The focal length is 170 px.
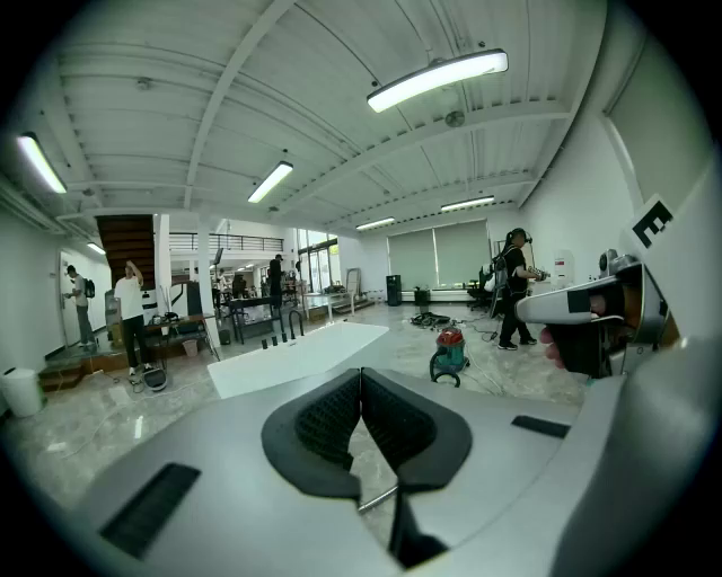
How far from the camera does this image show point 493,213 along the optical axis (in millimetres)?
4069

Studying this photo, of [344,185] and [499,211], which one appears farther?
[499,211]

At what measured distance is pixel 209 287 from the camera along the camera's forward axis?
2.681 meters

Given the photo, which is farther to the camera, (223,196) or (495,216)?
(495,216)

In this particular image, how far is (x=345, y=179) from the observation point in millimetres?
2831

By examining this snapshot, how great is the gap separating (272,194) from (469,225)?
5.387 meters

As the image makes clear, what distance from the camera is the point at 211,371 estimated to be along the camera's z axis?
3.284ft

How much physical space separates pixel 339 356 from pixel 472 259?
5090 millimetres

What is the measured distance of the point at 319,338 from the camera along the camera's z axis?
1629 millimetres

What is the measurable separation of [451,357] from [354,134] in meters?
2.957

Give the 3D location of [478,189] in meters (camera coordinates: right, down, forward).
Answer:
(2.543, -2.059, 2.923)

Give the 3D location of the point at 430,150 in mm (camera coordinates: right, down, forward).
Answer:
(1078, -2076, 2089)

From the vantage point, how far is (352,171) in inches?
92.79

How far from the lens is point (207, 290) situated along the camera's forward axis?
264.9 cm

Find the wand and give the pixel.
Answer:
(380, 497)

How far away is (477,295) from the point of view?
4038 mm

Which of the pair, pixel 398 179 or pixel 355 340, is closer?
pixel 355 340

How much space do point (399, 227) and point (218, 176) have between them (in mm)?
5145
